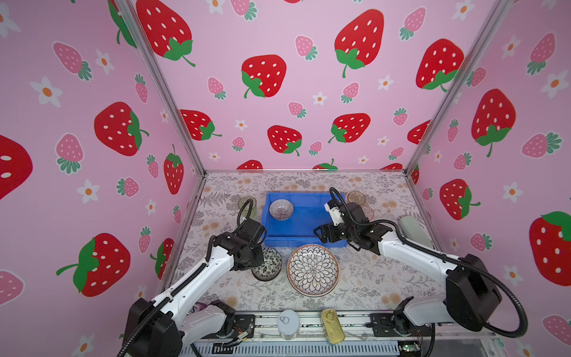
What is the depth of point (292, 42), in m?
0.80
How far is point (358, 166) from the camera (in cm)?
125.4
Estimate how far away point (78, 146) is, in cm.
55.7
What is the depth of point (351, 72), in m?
0.87
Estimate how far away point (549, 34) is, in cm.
57.4
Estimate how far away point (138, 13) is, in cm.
71.7
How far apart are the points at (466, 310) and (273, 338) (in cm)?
57.9
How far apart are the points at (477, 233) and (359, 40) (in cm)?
83.1
